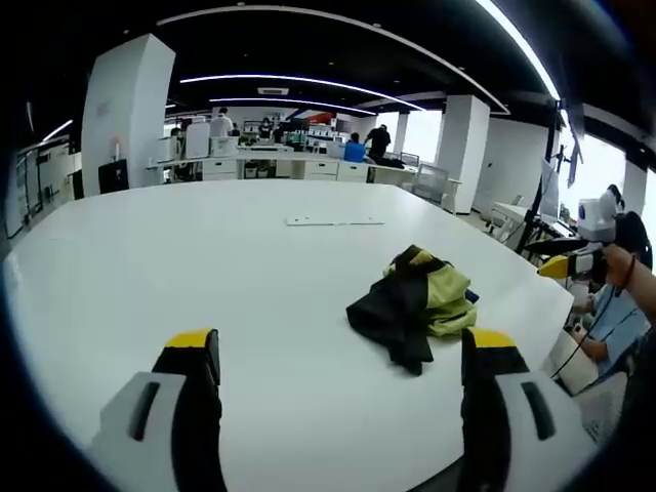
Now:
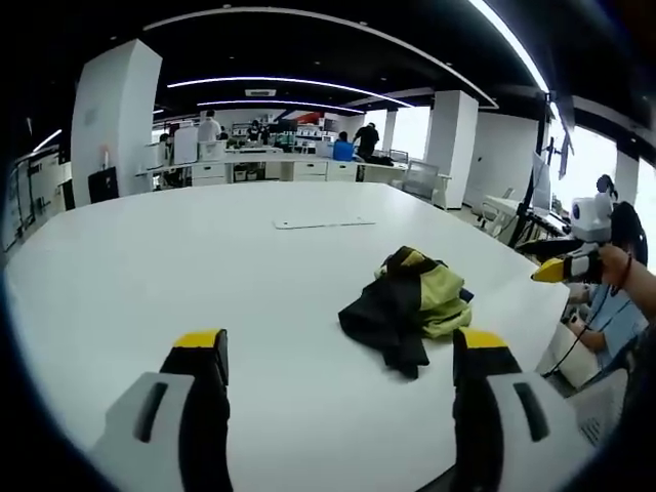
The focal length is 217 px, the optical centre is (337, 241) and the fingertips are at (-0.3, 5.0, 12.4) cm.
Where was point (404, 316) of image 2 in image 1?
[411, 314]
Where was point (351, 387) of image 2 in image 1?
[355, 382]
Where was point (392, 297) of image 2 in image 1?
[400, 295]
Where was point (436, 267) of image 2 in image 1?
[443, 266]
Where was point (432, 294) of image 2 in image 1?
[438, 293]
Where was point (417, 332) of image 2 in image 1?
[423, 330]
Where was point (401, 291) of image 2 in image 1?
[409, 289]
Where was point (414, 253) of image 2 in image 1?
[422, 253]
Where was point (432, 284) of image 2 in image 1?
[439, 283]
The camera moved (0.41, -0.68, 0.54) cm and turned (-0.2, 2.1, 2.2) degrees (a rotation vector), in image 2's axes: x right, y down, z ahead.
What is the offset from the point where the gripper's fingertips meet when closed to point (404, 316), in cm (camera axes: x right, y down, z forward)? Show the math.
Same point in image 1: (411, 314)
Lens distortion: small
With the camera's turn undone = (411, 314) rotated by (0.2, -2.1, -2.2) degrees = (405, 310)
Shift in y = 310 - 316 = -6 px, too small to triangulate
Depth by eye ~ 25.1 cm
Right of the camera ~ 8.4 cm
Down from the camera ~ 9.3 cm
Offset = (right, down, depth) - fingertips = (8.4, 9.3, 25.1) - (-0.3, 5.0, 12.4) = (8.7, 4.3, 12.7) cm
Between the fingers? no
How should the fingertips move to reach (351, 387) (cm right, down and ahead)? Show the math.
Same point in image 1: (355, 382)
Lens distortion: too large to triangulate
Depth by eye ~ 19.2 cm
Right of the camera ~ 1.4 cm
Down from the camera ~ 15.5 cm
Offset = (right, down, depth) - fingertips = (1.4, 15.5, 19.2) - (-0.3, 5.0, 12.4) = (1.7, 10.5, 6.8) cm
Between the fingers? no
